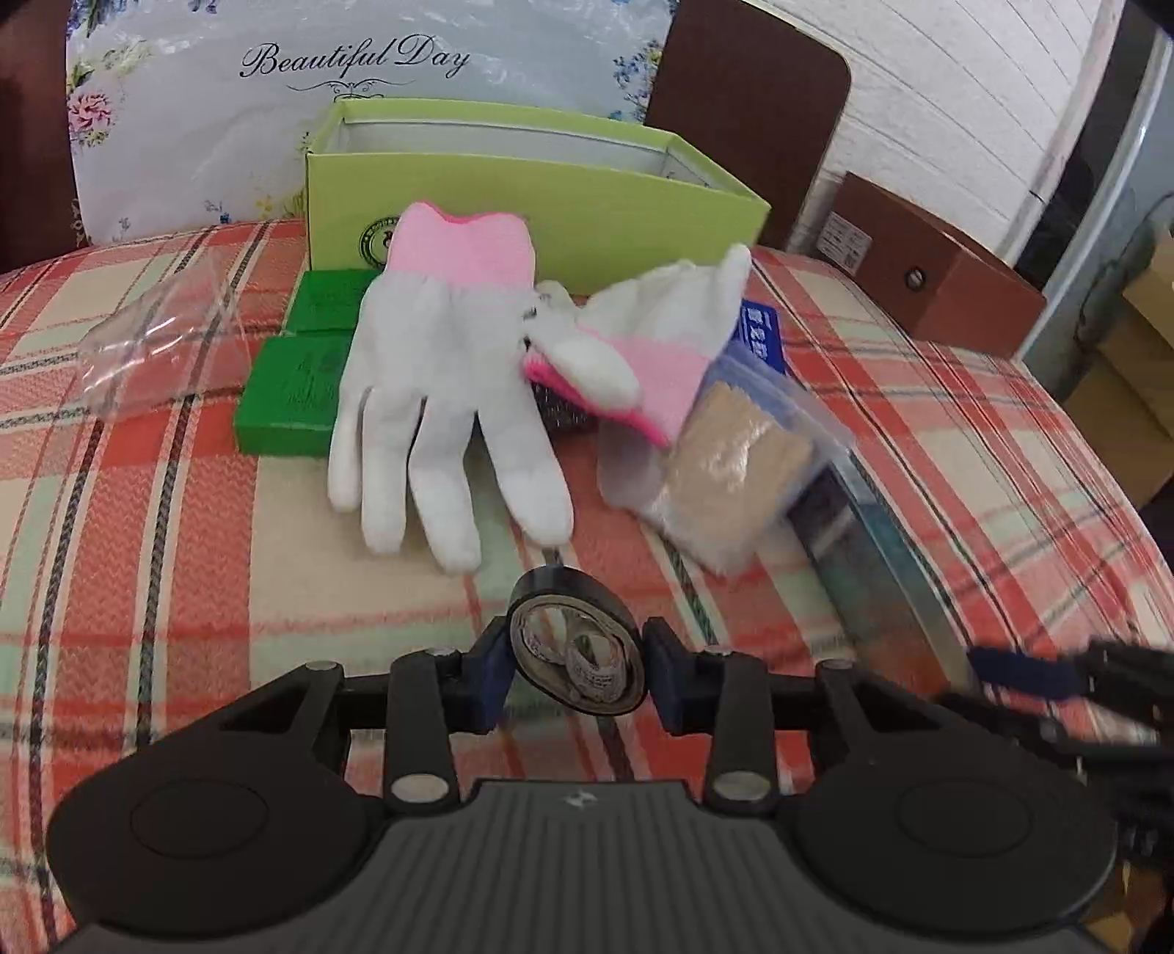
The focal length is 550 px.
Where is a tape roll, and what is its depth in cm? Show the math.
Position in the image: (577, 641)
Opposite edges: (512, 647), (639, 634)
Apparent span = sqrt((639 - 512)^2 + (647 - 634)^2) = 128 px
Real span ≈ 3.2 cm
Distance from the camera = focal length * real span / apparent span = 550 * 3.2 / 128 = 13.8 cm
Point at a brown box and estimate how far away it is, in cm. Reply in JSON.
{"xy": [923, 269], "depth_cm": 41.7}
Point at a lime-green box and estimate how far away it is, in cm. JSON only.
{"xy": [613, 200], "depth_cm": 27.5}
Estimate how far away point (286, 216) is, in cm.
35.0
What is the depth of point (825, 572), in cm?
22.7
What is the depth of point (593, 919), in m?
0.04
